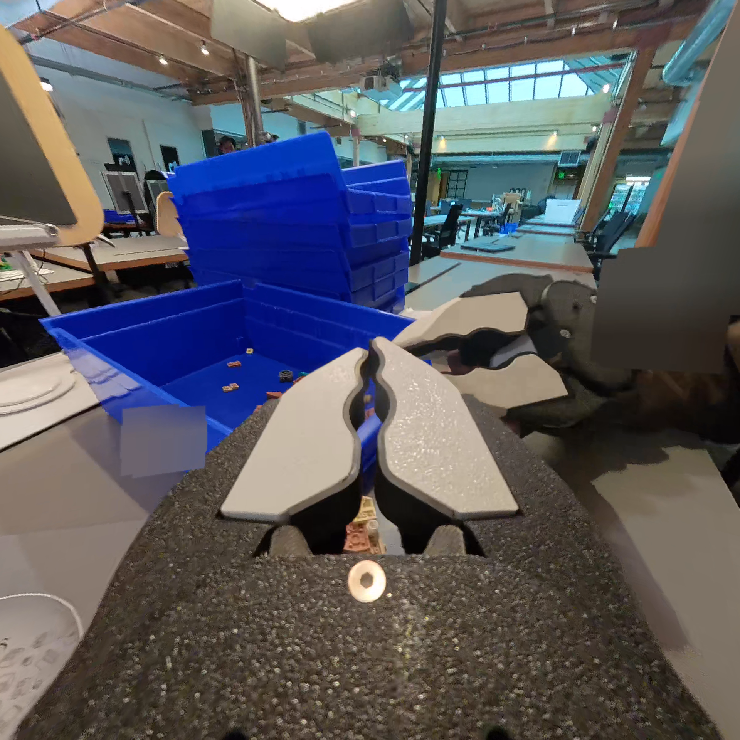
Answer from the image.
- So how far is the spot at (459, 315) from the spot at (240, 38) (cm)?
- 75.3 centimeters
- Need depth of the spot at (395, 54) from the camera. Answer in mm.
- 4716 millimeters
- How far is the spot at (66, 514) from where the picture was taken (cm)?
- 22.3 centimeters
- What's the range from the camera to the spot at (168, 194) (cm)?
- 156.9 centimeters
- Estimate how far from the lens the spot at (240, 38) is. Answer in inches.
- 22.3 inches
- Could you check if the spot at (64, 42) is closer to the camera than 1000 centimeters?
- yep
